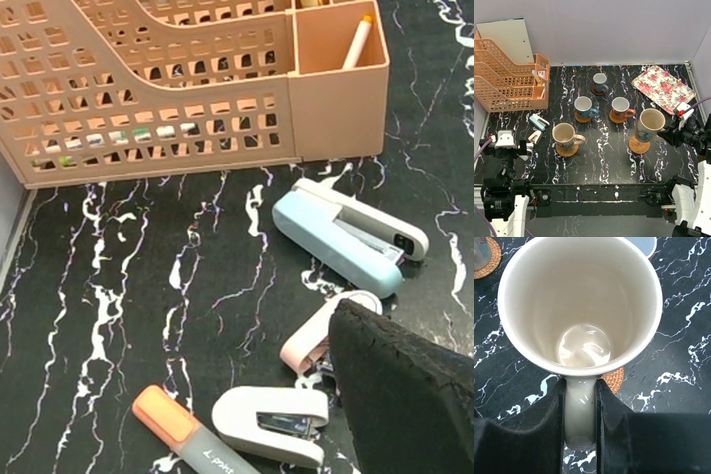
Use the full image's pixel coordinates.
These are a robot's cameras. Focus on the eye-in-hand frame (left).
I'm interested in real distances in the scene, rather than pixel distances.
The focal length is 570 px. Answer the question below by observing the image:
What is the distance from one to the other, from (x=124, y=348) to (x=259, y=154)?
0.635 feet

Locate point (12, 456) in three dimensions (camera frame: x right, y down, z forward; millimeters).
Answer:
(-150, 147, 364)

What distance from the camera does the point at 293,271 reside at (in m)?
0.420

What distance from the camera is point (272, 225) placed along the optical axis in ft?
1.466

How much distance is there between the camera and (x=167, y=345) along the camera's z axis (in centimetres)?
39.8

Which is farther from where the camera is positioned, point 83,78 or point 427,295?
point 83,78

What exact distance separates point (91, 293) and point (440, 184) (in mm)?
278

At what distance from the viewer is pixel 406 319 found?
0.386 m

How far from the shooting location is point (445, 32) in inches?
21.65

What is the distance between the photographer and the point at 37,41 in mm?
397

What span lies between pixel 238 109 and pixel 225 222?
0.088m

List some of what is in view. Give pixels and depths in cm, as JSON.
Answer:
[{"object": "highlighter", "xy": [215, 461], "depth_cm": 33.2}]

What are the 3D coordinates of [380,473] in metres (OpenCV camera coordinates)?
(0.029, 0.049, 0.122)

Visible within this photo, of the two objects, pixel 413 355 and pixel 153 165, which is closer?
pixel 413 355

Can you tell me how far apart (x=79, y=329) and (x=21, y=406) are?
0.224ft

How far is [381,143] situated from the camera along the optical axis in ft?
1.530

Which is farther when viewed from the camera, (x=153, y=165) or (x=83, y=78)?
(x=153, y=165)

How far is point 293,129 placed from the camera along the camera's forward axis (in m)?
0.453
